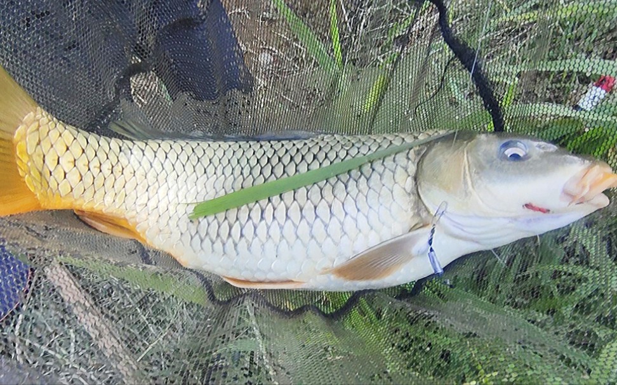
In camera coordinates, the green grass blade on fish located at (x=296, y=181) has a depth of 510 millimeters.
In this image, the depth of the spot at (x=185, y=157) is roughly 542 millimeters.
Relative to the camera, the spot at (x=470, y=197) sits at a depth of 501 millimeters.
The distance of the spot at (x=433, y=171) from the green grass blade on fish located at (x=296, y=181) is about 91 millimeters.
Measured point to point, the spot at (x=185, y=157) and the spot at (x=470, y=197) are 199 millimeters apart.
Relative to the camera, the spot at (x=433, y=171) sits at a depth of 509 millimeters.
